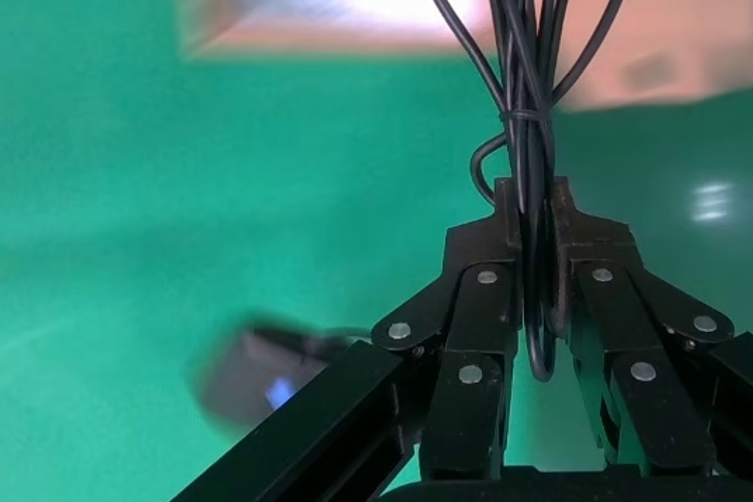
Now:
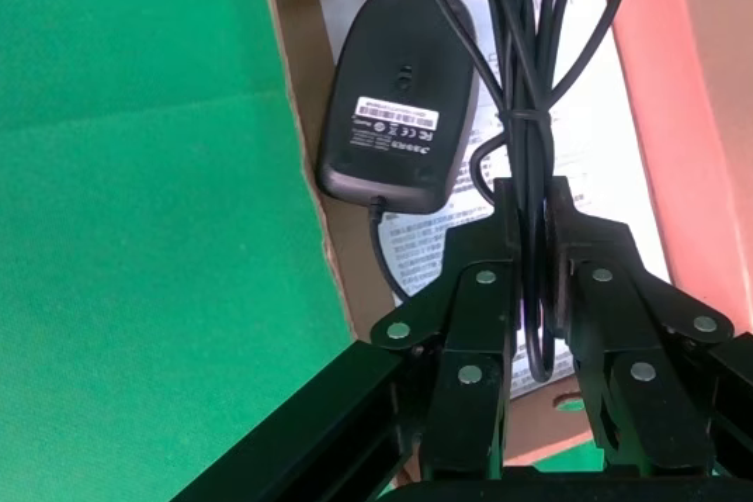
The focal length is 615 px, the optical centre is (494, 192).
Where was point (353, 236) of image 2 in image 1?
out of view
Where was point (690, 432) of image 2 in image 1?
on the gripper
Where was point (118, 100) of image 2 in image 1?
out of view
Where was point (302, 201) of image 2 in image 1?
out of view
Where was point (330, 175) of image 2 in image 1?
out of view
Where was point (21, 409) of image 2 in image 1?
out of view
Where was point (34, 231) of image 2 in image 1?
out of view
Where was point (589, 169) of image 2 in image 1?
out of view
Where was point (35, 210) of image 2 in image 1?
out of view
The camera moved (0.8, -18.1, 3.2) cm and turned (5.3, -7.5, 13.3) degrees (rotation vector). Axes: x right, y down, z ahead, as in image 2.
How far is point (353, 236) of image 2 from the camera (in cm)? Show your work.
Match in image 1: out of view, so can't triangulate
Estimated depth: about 28.0 cm
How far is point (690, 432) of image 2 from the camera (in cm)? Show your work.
Match in image 1: it moves with the camera, so can't triangulate
Estimated depth: about 7.8 cm
